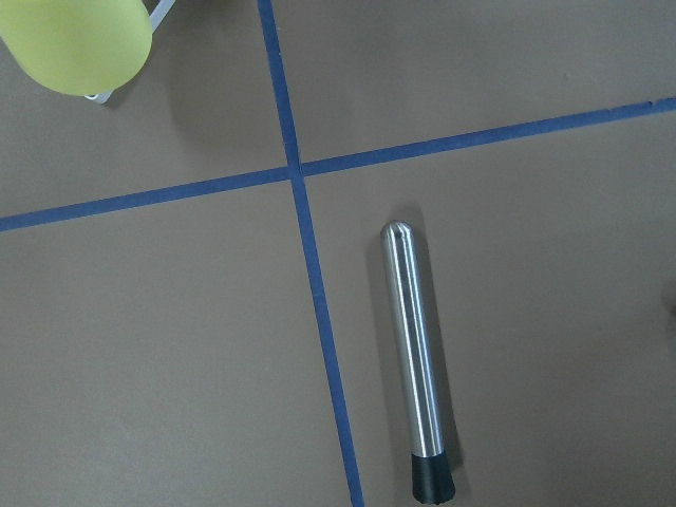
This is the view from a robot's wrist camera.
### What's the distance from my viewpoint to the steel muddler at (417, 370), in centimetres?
36.0

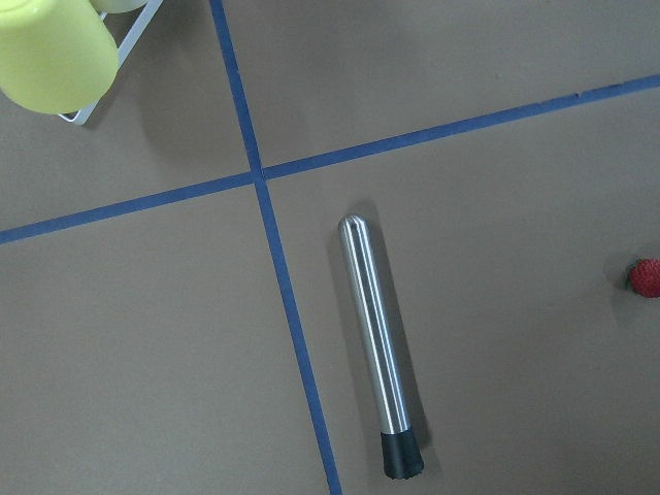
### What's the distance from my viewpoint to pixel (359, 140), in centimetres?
38.4

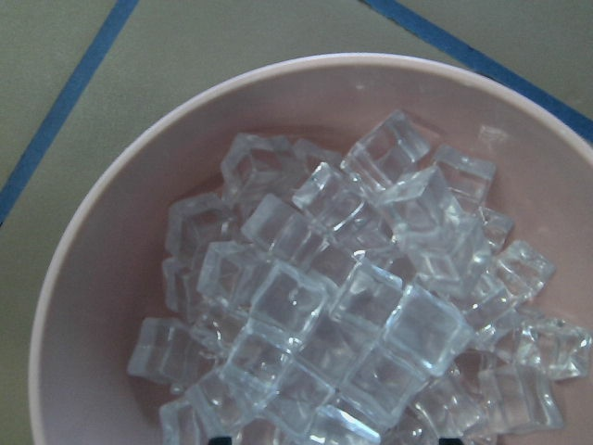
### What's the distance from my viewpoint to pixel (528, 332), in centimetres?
17.0

